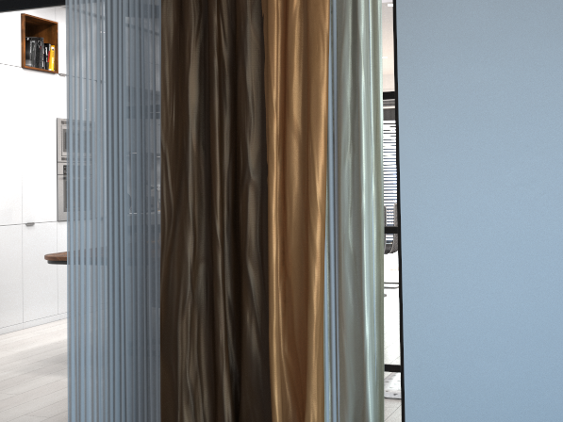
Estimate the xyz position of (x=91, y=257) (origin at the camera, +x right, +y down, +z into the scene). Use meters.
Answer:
(-0.76, 0.18, 3.41)

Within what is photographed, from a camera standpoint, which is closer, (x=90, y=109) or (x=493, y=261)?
(x=493, y=261)

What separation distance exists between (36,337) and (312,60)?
17.1 ft

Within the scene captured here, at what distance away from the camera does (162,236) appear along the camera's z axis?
121 inches

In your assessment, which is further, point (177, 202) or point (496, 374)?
point (177, 202)

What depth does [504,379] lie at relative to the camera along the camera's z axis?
9.23 ft

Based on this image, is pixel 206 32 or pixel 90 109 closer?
pixel 206 32

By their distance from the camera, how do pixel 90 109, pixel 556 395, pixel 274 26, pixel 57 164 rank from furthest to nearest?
1. pixel 57 164
2. pixel 90 109
3. pixel 274 26
4. pixel 556 395

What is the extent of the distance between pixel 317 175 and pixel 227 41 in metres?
0.63

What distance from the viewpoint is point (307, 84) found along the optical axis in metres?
2.93

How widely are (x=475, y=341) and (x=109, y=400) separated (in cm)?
146

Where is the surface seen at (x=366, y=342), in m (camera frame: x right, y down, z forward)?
(0.29, 0.44, 2.84)

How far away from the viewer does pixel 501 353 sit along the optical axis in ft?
9.23

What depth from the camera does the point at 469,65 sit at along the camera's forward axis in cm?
281

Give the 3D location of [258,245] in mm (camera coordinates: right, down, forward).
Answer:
(-80, 123, 3035)

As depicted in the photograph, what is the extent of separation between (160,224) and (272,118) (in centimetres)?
56

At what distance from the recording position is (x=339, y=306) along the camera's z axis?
2.95 meters

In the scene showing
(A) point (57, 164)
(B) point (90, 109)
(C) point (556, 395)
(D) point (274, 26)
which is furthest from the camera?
(A) point (57, 164)

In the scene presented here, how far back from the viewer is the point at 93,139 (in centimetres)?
337

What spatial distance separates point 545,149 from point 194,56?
1298 millimetres

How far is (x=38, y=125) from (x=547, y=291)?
6.20 metres

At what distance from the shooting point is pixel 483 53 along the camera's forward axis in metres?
2.79

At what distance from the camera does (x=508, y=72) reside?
2760mm
